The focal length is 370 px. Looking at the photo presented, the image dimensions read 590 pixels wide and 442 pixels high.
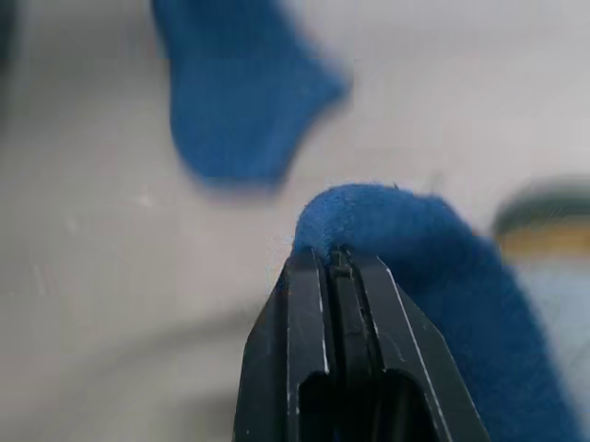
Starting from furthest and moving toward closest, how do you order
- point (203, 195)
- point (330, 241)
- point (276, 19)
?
point (276, 19) → point (203, 195) → point (330, 241)

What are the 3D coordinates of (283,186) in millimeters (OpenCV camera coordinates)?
(-3, -14, 146)

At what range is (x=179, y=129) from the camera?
159mm

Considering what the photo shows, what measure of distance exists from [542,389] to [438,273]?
0.034 meters

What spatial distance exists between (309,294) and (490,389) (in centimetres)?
5.3

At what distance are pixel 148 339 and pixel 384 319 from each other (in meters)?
0.083

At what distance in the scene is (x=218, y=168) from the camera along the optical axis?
0.489 feet

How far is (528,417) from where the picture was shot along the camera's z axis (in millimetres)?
81

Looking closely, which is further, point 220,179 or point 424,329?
point 220,179

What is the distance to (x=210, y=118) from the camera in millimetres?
160

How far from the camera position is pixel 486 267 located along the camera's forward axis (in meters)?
0.098

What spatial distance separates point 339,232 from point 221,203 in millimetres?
60

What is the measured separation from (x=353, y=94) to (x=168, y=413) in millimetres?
151

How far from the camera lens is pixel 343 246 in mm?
97

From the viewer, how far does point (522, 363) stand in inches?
3.35

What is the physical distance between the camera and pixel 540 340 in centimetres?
8.7

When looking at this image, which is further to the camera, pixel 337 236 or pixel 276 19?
pixel 276 19

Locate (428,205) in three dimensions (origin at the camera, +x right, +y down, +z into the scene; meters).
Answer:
(0.041, -0.004, 0.108)

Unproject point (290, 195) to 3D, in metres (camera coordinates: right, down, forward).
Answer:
(0.000, -0.010, 0.144)

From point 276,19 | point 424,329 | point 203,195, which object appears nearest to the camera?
point 424,329

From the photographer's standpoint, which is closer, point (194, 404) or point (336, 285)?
point (336, 285)

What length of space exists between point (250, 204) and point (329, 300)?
0.078m

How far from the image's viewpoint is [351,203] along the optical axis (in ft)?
0.331
